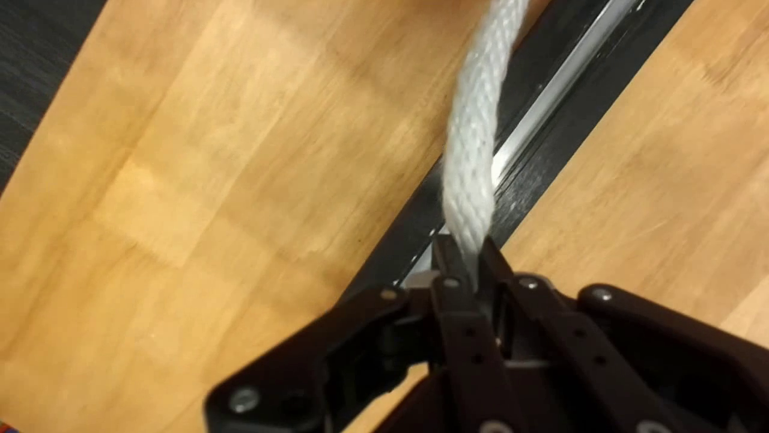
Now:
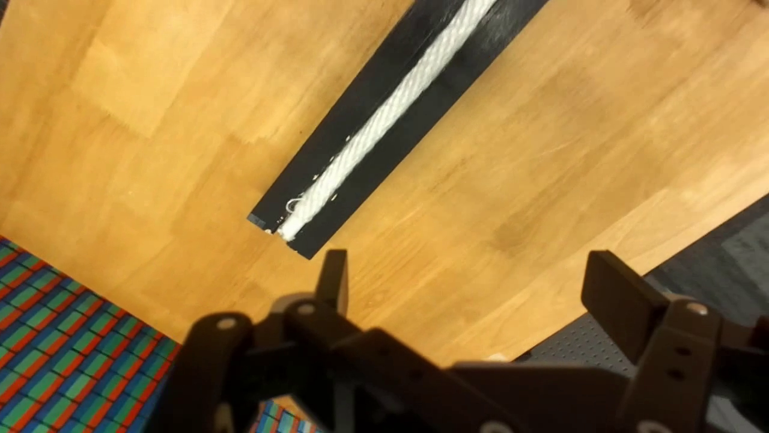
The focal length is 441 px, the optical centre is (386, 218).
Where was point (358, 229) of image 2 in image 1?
hidden
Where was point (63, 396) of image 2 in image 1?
out of view
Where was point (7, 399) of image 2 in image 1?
out of view
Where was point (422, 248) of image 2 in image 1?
hidden
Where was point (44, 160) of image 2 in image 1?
[50, 307]
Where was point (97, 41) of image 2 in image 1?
[129, 164]
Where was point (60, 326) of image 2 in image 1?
out of view
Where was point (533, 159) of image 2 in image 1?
[629, 243]
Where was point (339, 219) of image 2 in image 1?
hidden
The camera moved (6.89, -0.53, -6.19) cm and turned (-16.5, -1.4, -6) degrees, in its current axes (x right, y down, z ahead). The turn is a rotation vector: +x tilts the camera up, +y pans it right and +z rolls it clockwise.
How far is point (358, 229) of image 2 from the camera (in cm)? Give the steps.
Match in image 1: hidden, so can't triangulate
Estimated depth ≈ 44.7 cm
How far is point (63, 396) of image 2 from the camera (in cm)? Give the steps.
Match in image 1: out of view, so can't triangulate
Estimated depth ≈ 45.5 cm
